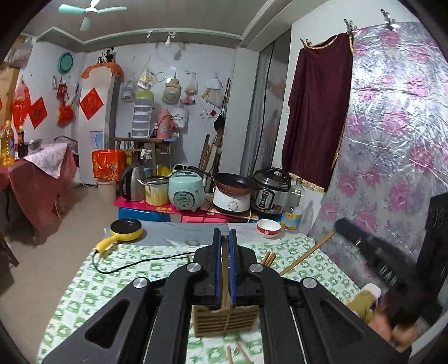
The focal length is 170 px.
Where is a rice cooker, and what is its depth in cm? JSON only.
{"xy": [185, 185], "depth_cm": 89.5}
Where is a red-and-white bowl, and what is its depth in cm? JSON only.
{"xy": [268, 228], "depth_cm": 80.5}
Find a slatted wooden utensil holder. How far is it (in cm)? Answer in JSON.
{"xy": [209, 322], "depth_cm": 27.9}
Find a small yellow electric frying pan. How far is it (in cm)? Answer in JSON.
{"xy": [123, 229], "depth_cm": 62.8}
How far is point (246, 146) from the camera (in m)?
2.33
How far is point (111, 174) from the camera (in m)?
1.64
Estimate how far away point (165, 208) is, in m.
0.97
